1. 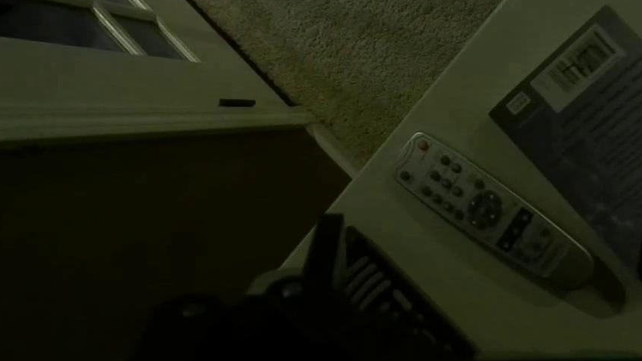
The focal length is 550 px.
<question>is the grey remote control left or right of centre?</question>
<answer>right</answer>
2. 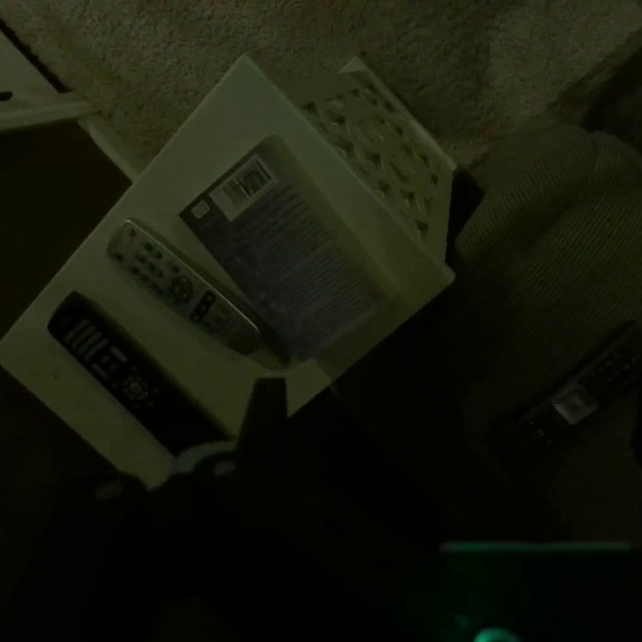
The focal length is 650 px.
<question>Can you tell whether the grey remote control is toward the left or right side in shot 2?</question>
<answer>left</answer>
